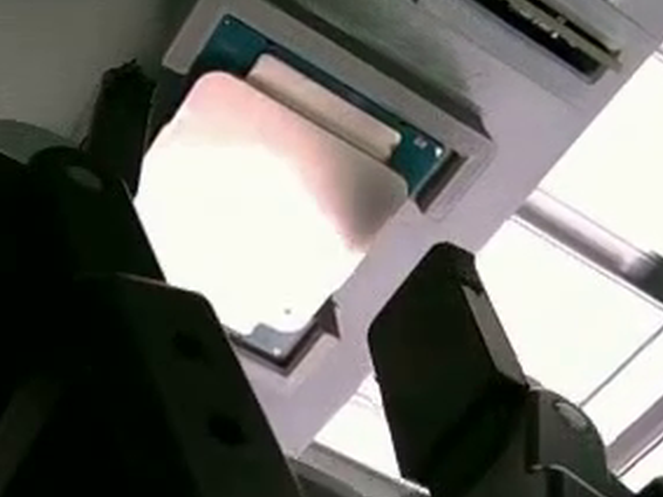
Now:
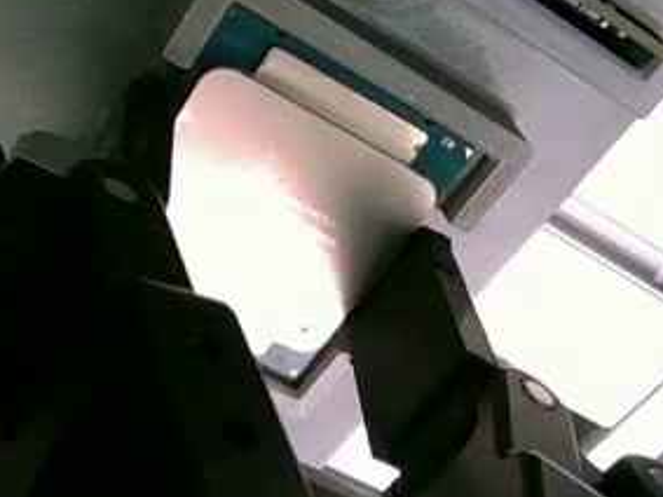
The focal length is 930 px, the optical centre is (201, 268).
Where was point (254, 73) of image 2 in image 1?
[245, 77]
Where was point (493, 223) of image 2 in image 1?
[463, 215]
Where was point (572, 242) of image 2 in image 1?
[539, 232]
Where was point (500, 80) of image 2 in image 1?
[468, 84]
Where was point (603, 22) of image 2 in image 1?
[553, 33]
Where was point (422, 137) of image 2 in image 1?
[397, 136]
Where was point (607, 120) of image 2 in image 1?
[561, 120]
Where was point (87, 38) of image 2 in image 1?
[94, 46]
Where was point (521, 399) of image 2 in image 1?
moved
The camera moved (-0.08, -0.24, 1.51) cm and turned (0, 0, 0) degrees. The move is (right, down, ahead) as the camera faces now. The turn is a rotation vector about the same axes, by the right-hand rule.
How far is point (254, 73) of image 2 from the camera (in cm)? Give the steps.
Match in image 1: (245, 77)
Lens distortion: small
Corrected for the turn = (245, 77) rotated by (0, 0, 0) degrees = (245, 77)
Disparity in x = 245 − 254 = -9 px, too small to triangulate
Depth ≈ 13.8 cm
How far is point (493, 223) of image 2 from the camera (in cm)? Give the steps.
Match in image 1: (463, 215)
Lens distortion: small
Corrected for the turn = (463, 215) rotated by (0, 0, 0) degrees = (463, 215)
Disparity in x = 463 − 493 = -30 px
Pixels from centre = 463 − 201 = 262 px
Depth = (focal length × move right − pixels from centre × move ahead) ÷ disparity = (930 × (-0.08) − 262 × 1.51) ÷ (-30) = (-74.4 − 395.62) ÷ (-30) = -470.02 ÷ (-30) = 15.7 cm
